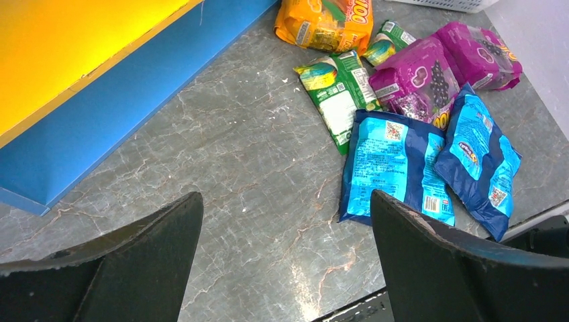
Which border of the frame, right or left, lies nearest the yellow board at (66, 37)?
left
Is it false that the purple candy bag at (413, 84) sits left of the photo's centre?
yes
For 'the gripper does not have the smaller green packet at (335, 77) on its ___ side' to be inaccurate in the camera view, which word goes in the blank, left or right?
right
